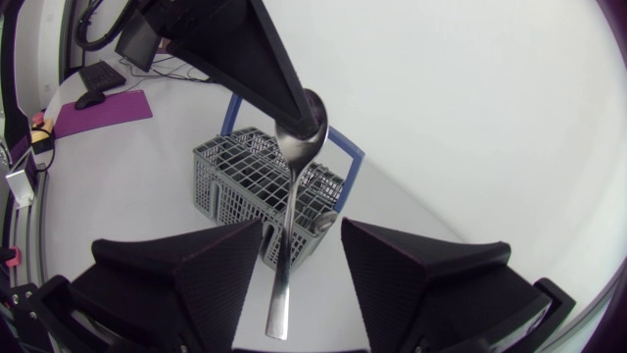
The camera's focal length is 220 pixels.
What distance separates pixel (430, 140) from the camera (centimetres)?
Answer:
59.0 cm
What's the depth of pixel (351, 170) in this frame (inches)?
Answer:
10.6 in
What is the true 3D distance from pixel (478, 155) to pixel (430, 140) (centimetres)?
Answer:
16.0 cm
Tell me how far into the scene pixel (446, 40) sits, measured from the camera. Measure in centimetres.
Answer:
47.4 cm
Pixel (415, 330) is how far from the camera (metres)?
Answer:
0.041 m
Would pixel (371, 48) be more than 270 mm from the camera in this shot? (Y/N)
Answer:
Y
